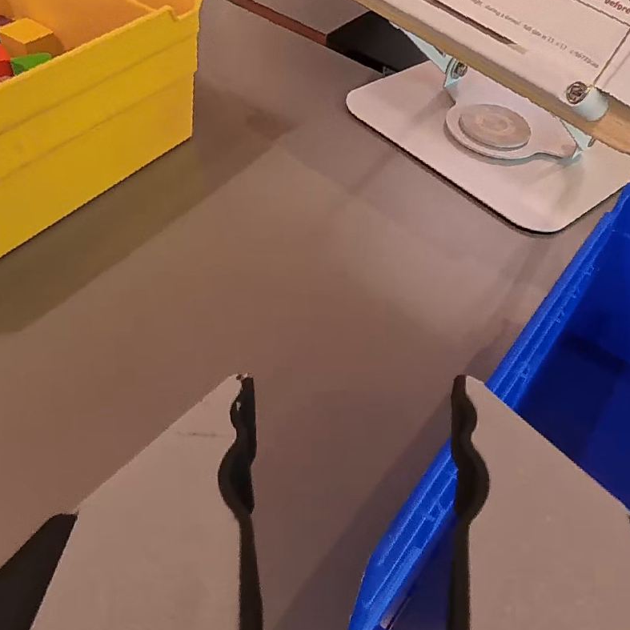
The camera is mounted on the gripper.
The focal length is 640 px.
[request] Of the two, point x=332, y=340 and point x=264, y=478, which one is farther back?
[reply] point x=332, y=340
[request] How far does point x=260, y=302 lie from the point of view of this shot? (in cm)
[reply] 42.7
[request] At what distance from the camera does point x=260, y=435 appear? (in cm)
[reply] 35.2
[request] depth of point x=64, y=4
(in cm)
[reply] 55.1
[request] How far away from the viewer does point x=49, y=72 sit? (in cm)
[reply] 39.7
